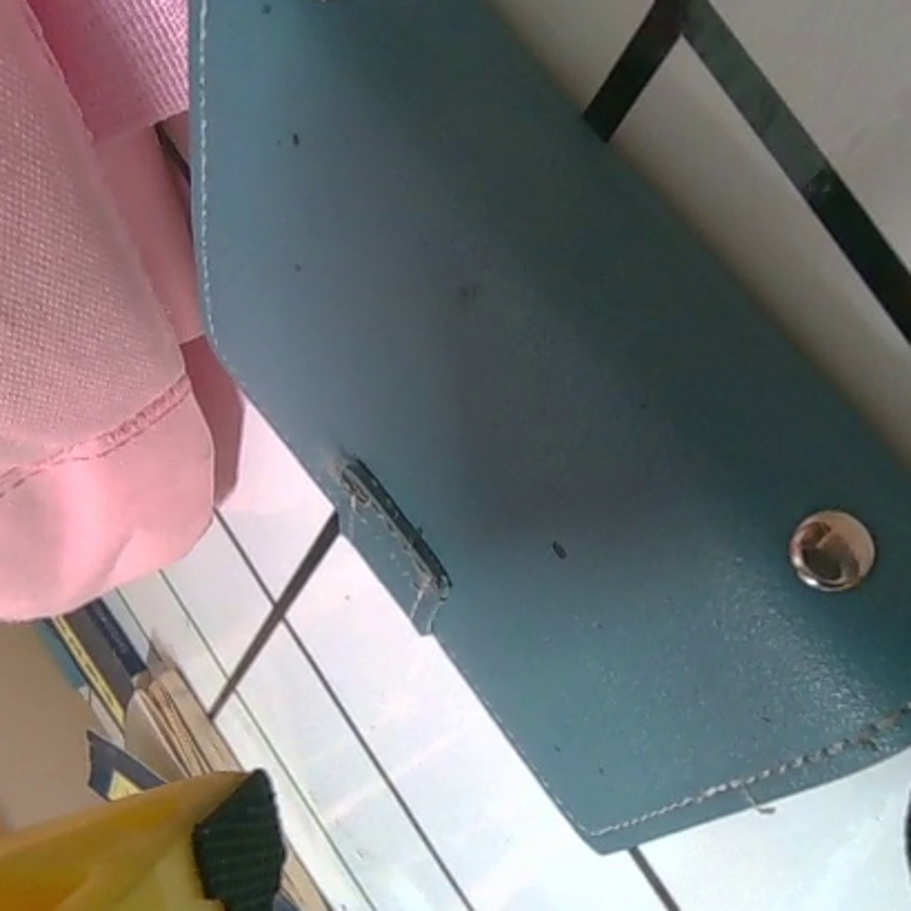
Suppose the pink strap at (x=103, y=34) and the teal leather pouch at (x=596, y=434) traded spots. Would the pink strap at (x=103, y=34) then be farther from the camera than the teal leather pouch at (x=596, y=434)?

no

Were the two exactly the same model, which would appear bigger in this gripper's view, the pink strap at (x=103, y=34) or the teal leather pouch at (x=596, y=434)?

the teal leather pouch

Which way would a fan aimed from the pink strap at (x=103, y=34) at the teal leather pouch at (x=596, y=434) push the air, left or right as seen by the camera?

right

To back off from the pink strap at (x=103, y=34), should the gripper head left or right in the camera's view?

right

